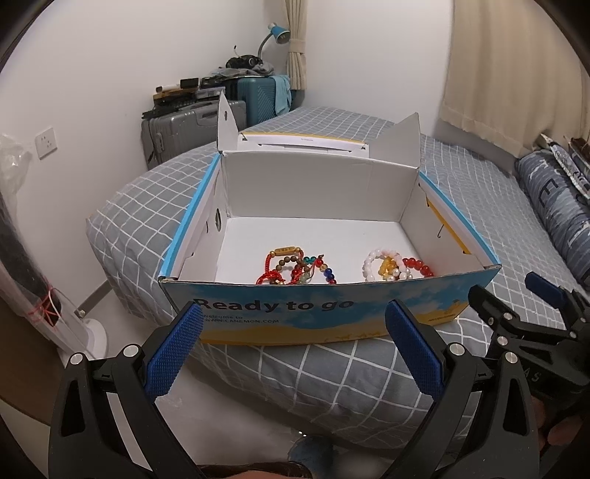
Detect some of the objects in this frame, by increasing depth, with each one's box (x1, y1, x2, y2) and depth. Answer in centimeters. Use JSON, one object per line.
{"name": "multicolored beaded bracelet", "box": [256, 247, 336, 285], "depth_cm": 28.4}
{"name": "white beaded bracelet", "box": [363, 249, 413, 282], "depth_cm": 28.4}
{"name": "red beaded bracelet", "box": [402, 257, 434, 277], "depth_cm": 32.2}
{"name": "open cardboard box", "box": [159, 94, 501, 345], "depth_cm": 37.6}
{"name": "gray suitcase", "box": [141, 101, 246, 170], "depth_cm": 67.4}
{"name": "teal suitcase", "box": [225, 77, 276, 127], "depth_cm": 93.8}
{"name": "light blue towel", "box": [272, 75, 292, 116], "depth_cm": 110.8}

